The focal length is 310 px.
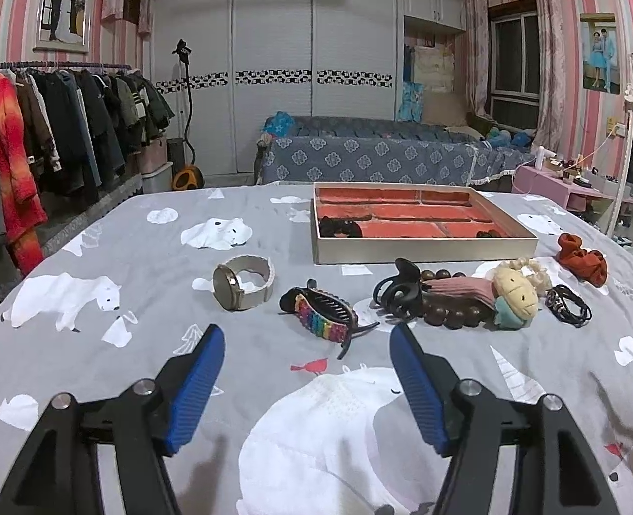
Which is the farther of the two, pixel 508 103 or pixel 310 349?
pixel 508 103

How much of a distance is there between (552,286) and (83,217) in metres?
2.088

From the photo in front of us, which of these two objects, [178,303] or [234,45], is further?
[234,45]

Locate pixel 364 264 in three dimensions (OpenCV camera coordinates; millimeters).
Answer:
(59, 9, 375)

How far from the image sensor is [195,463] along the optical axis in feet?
0.492

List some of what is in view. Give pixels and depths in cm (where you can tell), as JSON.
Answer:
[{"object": "watch", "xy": [242, 283]}, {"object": "tray", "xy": [424, 250], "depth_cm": 36.8}, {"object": "grey bear-print tabletop", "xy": [156, 298], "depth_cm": 29.7}]

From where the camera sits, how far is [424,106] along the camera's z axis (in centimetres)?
329.3

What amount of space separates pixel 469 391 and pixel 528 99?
352.0 centimetres

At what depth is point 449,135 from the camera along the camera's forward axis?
276.3 cm

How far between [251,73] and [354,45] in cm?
124.3

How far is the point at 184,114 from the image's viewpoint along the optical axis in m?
3.076

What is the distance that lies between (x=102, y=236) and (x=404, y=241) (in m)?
0.459

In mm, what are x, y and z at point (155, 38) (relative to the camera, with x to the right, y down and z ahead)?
(-1881, -2575, 2539)

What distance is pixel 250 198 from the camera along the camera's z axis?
0.572 meters

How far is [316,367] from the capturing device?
0.757ft

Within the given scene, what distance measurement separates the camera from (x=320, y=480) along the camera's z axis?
14.8 centimetres

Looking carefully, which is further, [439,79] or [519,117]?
[439,79]

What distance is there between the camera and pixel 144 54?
2.592 meters
